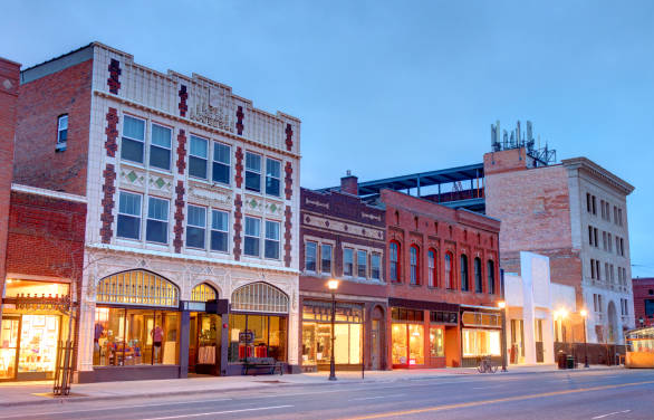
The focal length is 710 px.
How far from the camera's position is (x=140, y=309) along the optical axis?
28.9m

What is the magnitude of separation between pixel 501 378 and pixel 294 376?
10.5 m

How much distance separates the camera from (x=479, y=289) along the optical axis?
51652 millimetres

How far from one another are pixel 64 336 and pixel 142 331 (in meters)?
3.29

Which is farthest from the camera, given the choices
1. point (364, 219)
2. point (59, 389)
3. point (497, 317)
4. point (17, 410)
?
point (497, 317)

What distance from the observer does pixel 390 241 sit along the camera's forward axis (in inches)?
1699

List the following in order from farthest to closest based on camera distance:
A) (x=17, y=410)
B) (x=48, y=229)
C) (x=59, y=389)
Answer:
(x=48, y=229) > (x=59, y=389) > (x=17, y=410)

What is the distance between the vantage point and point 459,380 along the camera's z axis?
3316cm

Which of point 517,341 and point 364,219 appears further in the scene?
point 517,341

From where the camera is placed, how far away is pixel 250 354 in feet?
109

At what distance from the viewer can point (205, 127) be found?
3213 centimetres

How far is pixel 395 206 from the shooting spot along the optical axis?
43520 mm

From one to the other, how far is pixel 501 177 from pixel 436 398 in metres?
53.2

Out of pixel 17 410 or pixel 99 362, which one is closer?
pixel 17 410

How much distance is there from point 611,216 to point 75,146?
6286 cm

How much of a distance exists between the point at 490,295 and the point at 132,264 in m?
31.5

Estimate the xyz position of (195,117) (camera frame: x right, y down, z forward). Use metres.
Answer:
(-5.91, -4.15, 31.80)

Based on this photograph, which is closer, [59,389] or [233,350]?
[59,389]

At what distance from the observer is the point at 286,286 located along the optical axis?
3512 centimetres

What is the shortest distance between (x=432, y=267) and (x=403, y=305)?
5030mm

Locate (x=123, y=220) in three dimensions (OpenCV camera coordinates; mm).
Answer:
(-8274, 431, 28665)

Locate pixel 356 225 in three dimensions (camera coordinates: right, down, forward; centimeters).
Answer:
(168, 86, 4020)

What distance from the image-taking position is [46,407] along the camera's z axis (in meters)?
18.4
